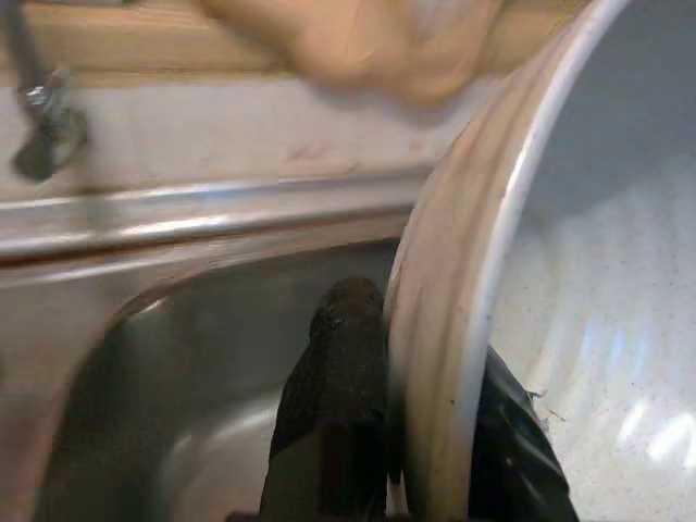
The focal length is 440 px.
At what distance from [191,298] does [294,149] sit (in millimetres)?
154

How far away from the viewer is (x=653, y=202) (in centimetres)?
13.1

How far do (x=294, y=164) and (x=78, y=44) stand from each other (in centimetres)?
17.0

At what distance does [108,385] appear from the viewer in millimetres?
236

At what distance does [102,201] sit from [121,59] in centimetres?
10.1

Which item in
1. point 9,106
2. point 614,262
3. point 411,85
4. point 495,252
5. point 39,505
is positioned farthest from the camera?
point 411,85

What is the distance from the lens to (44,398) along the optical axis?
0.21 metres

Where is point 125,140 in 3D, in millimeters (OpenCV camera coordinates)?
(-167, -91, 320)

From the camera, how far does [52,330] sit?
24.9 centimetres

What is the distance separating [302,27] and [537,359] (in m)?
0.28

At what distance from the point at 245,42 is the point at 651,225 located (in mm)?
300

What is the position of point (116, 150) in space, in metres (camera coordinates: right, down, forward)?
(-0.174, -0.085, 0.321)

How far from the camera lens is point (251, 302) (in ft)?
1.04

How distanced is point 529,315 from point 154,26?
31.1 cm

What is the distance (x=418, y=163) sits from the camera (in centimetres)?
41.9

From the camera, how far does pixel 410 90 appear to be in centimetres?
37.1

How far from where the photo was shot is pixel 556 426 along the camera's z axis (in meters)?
0.15

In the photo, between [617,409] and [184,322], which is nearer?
[617,409]

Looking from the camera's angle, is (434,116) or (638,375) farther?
(434,116)

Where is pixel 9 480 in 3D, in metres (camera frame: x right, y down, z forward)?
(-0.137, 0.085, 0.176)

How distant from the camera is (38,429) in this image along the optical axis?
19.5 centimetres

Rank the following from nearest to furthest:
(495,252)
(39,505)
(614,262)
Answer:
1. (495,252)
2. (614,262)
3. (39,505)

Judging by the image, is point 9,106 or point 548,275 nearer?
point 548,275
